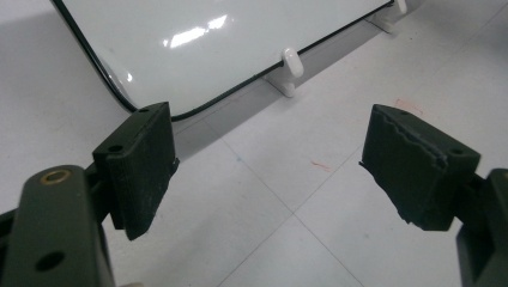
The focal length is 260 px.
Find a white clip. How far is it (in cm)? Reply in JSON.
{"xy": [280, 78], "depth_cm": 20.6}
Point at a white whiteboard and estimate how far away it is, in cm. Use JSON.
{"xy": [180, 49], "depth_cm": 15.1}
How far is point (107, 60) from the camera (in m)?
0.131
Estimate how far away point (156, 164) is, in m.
0.089
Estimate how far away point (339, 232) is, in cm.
15.9
